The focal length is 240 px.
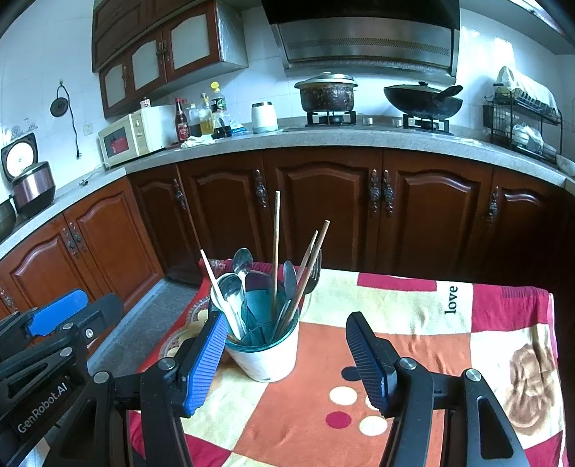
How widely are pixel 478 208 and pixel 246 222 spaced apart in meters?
0.894

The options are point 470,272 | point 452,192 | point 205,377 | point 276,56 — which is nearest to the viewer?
point 205,377

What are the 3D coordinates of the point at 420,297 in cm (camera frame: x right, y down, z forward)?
(25.1, 11.4, 38.7)

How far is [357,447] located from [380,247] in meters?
0.706

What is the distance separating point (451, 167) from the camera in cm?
60.5

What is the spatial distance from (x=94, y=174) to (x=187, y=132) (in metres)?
0.789

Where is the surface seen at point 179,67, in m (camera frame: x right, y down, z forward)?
(-0.561, -0.910, 0.953)

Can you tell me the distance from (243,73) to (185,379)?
4.919ft

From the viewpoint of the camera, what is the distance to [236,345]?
0.264m

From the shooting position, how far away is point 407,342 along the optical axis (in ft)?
1.143

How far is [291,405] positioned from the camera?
0.923ft

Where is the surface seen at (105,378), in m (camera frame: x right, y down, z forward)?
(-0.068, 0.052, 0.057)

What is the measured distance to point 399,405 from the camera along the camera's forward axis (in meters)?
0.058

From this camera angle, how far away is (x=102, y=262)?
36.39 inches

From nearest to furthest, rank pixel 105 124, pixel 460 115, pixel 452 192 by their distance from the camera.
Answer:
pixel 452 192
pixel 460 115
pixel 105 124

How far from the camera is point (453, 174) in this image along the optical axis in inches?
24.25

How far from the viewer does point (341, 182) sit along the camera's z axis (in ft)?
2.503

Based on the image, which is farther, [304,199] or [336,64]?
[336,64]

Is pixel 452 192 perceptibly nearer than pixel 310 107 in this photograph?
Yes

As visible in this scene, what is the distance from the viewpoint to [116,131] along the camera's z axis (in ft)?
3.687

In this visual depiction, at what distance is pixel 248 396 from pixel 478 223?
864 millimetres

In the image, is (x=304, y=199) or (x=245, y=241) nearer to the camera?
(x=304, y=199)

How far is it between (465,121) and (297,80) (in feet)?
3.080
